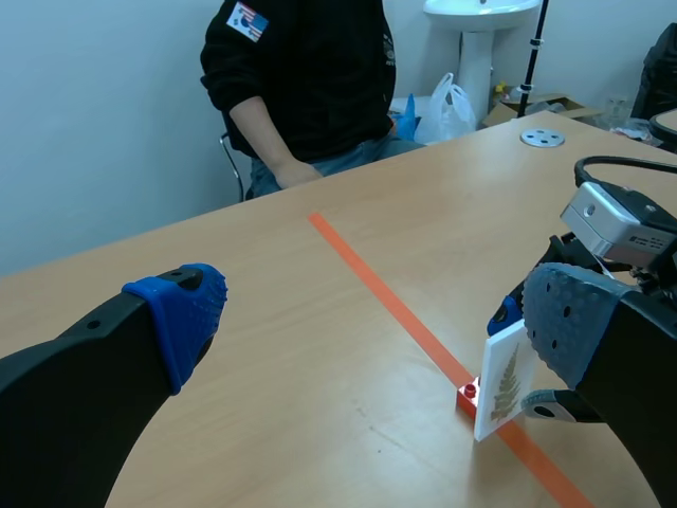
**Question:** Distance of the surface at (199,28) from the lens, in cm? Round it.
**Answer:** about 89 cm

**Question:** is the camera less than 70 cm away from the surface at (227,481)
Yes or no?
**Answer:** yes

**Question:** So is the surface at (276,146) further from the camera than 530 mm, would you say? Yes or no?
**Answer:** yes

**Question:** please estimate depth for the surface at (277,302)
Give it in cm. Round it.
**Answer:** about 47 cm

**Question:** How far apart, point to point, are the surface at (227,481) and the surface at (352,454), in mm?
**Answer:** about 98 mm

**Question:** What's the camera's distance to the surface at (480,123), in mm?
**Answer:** about 2470 mm

